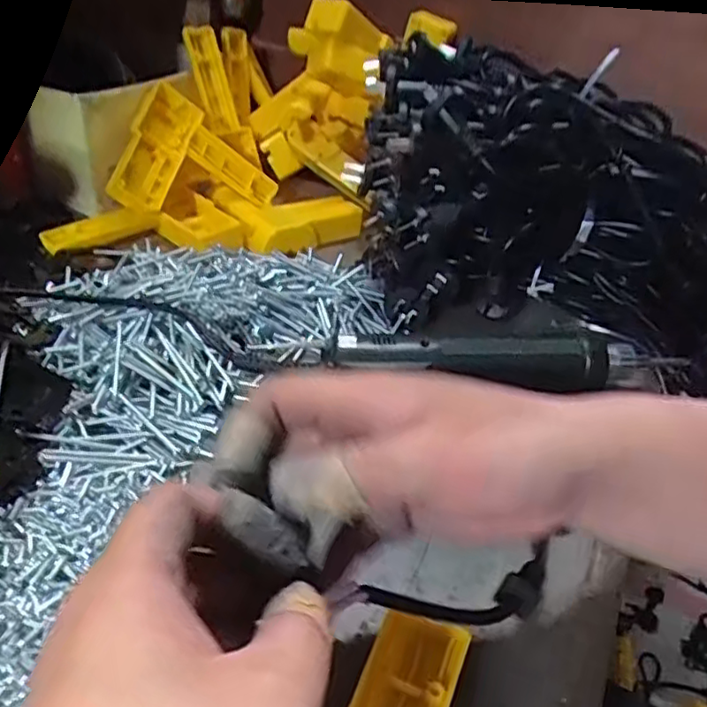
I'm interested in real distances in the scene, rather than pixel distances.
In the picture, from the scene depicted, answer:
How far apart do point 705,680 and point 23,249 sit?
3.976 ft

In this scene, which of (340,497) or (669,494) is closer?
(340,497)

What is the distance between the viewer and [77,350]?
0.413m

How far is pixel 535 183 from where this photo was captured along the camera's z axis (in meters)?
0.462

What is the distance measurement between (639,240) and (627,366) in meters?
0.094

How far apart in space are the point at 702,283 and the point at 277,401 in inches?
13.91

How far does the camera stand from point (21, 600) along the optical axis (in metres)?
0.290

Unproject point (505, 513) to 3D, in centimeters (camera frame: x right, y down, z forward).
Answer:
(5.0, 5.3, 21.7)

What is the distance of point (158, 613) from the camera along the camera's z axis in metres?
0.155

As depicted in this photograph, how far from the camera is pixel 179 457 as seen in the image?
0.376 meters

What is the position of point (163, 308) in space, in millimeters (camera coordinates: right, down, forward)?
(-125, -29, 430)

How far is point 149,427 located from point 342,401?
0.201 m

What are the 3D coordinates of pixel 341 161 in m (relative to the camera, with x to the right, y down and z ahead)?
(-0.012, -0.200, 0.681)

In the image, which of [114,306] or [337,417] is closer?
[337,417]

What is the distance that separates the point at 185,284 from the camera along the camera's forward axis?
45.3 cm

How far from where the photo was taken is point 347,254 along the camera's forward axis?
24.92 inches

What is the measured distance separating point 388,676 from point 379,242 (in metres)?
0.327

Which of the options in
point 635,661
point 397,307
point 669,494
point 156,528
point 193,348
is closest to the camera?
point 156,528

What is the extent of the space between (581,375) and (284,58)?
1.809ft

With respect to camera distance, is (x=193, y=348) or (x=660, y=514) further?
(x=193, y=348)

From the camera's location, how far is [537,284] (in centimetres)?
54.2

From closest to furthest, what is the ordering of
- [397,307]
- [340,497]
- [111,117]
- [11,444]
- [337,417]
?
[340,497]
[337,417]
[11,444]
[397,307]
[111,117]

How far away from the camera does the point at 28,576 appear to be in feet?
0.981
